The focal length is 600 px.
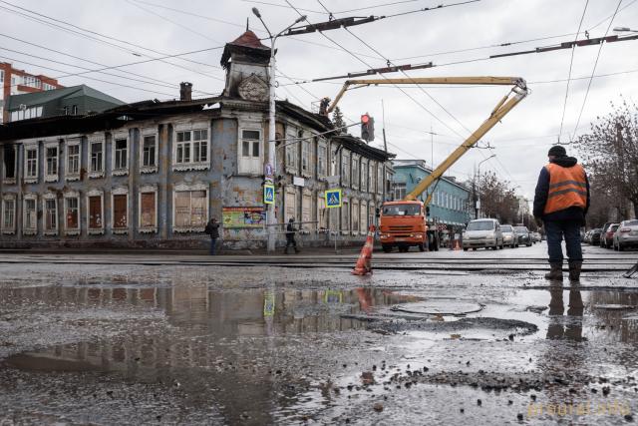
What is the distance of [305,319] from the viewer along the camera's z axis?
5133 mm

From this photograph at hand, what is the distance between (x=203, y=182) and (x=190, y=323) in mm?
28510

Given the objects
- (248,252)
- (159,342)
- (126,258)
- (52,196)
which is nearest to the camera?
(159,342)

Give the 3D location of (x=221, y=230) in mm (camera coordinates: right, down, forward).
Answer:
(-5201, 960, 31922)

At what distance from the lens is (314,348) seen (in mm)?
3838

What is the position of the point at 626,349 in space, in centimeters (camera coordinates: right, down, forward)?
(189, 84, 367)

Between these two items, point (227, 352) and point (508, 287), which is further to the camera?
point (508, 287)

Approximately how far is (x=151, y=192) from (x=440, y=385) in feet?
110

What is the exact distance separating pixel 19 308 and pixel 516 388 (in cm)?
508

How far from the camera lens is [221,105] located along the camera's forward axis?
3222 centimetres

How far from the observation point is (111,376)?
3141 mm

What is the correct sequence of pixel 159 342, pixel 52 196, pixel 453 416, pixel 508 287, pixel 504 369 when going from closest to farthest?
pixel 453 416
pixel 504 369
pixel 159 342
pixel 508 287
pixel 52 196

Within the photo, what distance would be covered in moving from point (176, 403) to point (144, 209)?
33758mm

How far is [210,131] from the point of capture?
32.8 meters

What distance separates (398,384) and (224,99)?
30.5 metres

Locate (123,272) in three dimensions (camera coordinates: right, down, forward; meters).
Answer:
(-3.80, 1.16, 11.56)

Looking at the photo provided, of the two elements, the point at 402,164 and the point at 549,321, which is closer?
the point at 549,321

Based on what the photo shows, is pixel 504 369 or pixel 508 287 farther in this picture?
pixel 508 287

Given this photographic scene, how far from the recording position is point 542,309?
551cm

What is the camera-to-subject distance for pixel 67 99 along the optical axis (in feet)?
146

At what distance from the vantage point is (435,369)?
10.5 ft

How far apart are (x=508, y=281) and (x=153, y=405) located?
274 inches

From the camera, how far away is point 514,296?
665 centimetres
